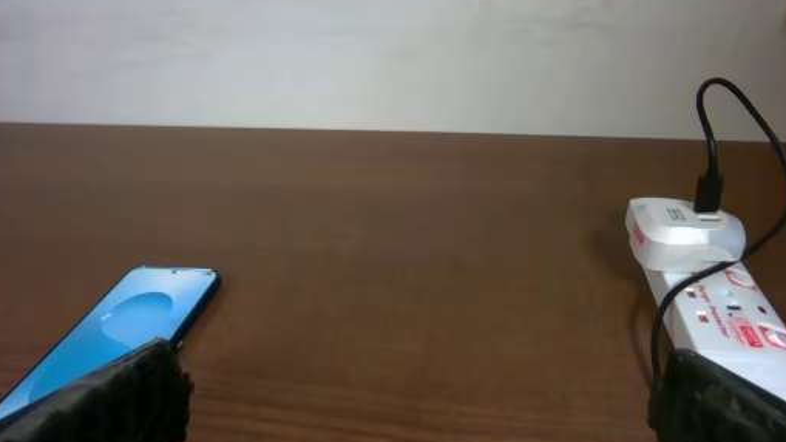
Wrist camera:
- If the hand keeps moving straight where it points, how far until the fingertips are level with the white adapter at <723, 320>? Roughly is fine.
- 17 centimetres
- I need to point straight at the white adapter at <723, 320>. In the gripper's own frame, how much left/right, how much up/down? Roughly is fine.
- 18 centimetres to the right; 13 centimetres down
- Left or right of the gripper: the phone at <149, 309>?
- left
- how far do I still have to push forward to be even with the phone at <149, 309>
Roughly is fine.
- 21 centimetres
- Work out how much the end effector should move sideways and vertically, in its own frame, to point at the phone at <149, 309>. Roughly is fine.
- 19 centimetres to the left; 15 centimetres down
